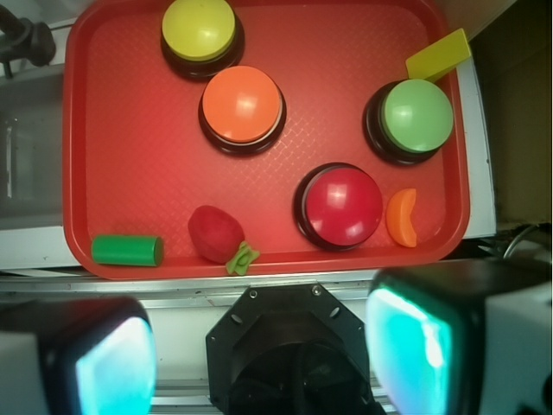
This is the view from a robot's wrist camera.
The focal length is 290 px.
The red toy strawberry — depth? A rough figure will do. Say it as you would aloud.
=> twenty-seven centimetres
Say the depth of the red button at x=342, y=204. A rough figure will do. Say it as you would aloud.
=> twenty-six centimetres
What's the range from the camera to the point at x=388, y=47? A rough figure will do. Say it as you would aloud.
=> thirty centimetres
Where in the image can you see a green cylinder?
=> x=128, y=250
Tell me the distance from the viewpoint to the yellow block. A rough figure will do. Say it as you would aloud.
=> twenty-six centimetres
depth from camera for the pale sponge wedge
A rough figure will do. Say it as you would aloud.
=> not found
